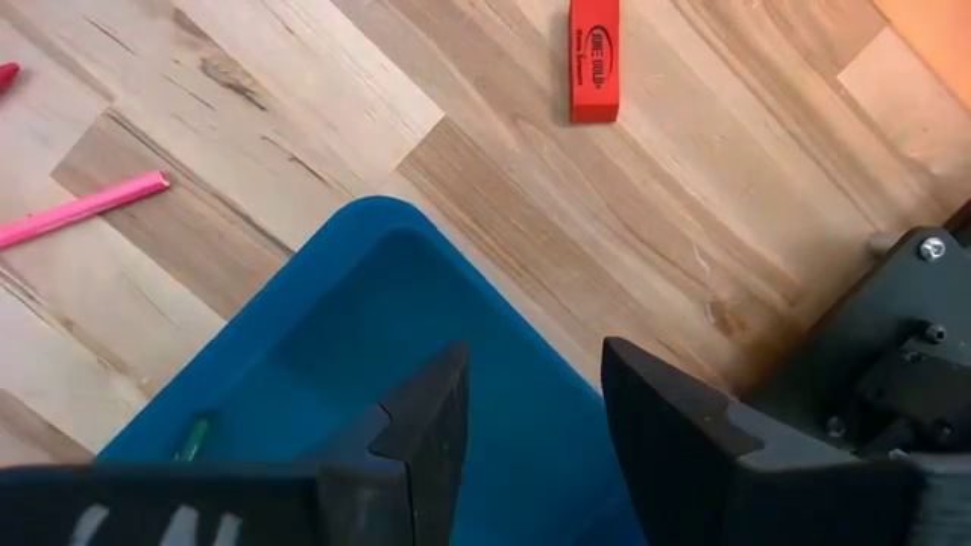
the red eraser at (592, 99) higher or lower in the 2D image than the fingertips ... higher
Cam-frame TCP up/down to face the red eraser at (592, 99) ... up
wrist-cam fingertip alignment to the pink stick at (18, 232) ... 21 centimetres to the left and 0 centimetres up
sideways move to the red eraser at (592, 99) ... 3 centimetres to the right
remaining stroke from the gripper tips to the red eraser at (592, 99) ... 12 centimetres
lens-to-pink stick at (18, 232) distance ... 20 centimetres
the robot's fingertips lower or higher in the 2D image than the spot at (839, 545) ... higher
